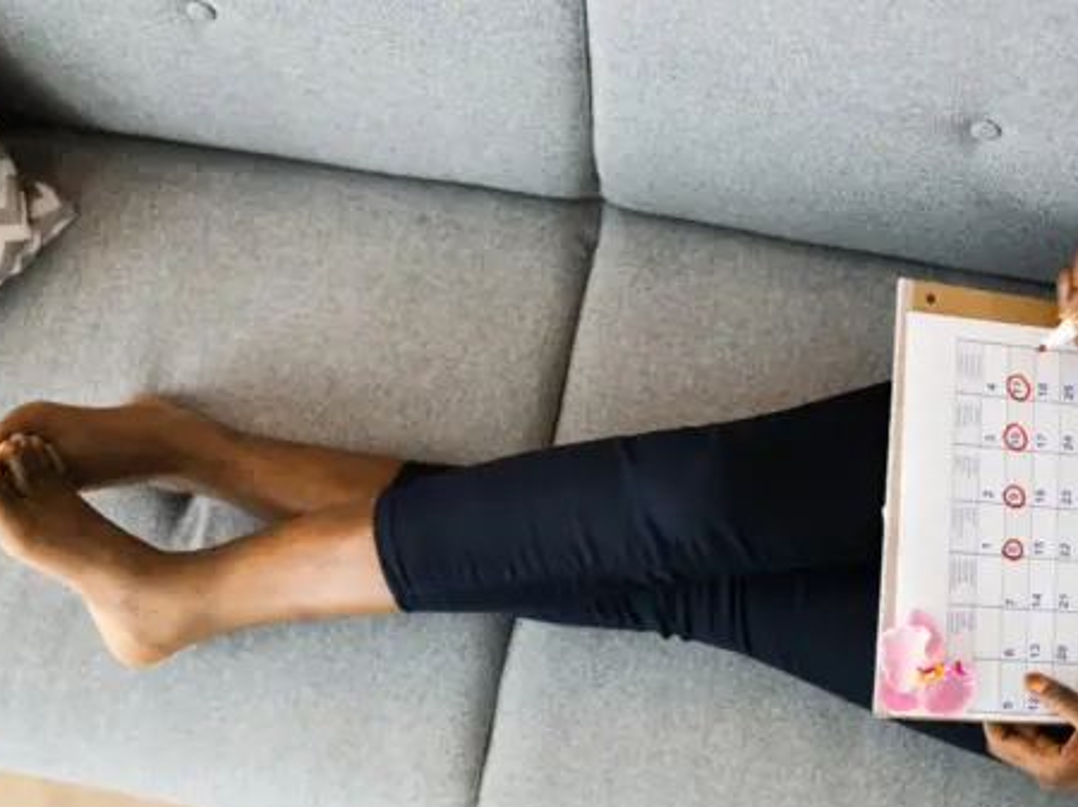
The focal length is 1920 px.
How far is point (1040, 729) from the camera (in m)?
1.407
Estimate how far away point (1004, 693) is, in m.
1.388
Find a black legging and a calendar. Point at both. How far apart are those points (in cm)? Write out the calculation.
Black legging: at (676, 542), depth ≈ 138.4 cm
Calendar: at (1024, 520), depth ≈ 140.7 cm
Offset in the image plane ≈ 25.6 cm
Depth offset = 140.7 - 138.4 = 2.3 cm
Total distance = √(offset in the image plane² + depth offset²) = √(25.6² + 2.3²) = 25.7 cm
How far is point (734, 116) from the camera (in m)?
1.477
